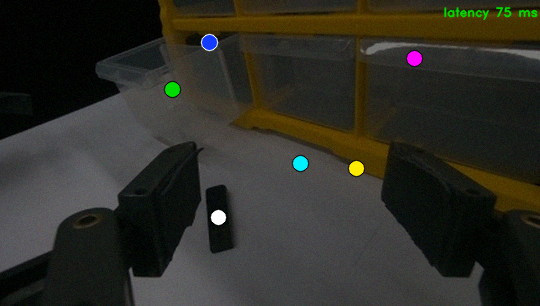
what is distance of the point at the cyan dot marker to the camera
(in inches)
About 10.1 inches.
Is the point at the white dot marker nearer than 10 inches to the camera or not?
Yes
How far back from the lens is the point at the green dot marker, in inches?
The camera is 9.2 inches from the point at the green dot marker.
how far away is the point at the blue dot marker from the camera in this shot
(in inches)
12.5 inches from the camera.
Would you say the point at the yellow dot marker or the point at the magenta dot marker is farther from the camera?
The point at the yellow dot marker, I'd say.
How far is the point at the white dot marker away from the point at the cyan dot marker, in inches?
My estimate is 3.6 inches.
